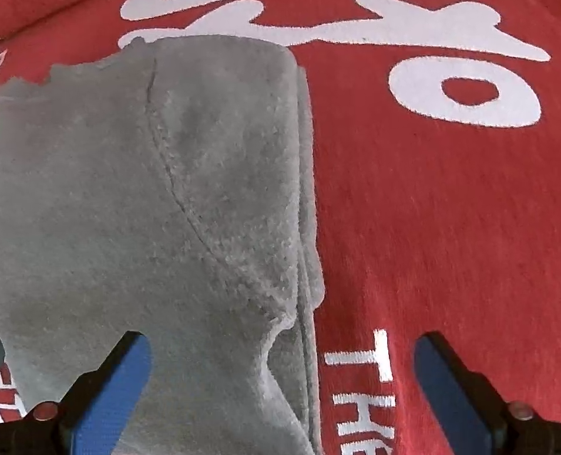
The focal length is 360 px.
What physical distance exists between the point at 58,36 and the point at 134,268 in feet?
0.946

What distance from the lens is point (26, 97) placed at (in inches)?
8.76

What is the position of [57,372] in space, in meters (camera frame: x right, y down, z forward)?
(-0.132, 0.085, 0.173)

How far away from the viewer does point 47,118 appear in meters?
0.203

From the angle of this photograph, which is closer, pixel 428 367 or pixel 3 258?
pixel 428 367

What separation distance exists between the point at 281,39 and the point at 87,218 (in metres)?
0.183

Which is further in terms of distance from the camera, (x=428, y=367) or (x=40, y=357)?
(x=40, y=357)

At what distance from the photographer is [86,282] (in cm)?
17.9

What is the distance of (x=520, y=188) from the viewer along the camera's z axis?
20.7cm

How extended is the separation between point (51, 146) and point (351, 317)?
212 mm

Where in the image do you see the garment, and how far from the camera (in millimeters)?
[149, 220], 179 millimeters

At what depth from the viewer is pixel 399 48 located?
0.763 feet

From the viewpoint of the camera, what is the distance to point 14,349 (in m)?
0.176

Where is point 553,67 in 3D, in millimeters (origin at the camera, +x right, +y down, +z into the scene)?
(231, -139, 220)

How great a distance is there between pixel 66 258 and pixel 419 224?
0.209m

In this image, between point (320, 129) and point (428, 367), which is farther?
point (320, 129)

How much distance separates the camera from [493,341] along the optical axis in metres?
0.194

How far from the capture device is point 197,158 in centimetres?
18.2
